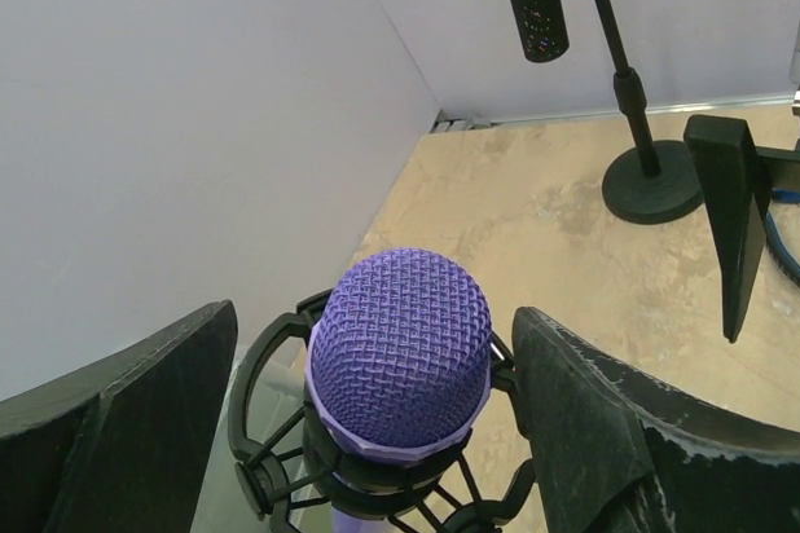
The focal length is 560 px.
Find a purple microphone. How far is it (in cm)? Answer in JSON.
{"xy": [399, 386], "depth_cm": 12.7}
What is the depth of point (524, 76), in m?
0.794
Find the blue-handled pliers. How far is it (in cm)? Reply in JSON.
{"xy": [795, 272], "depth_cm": 45.1}
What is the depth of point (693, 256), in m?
0.523
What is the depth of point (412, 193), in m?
0.799
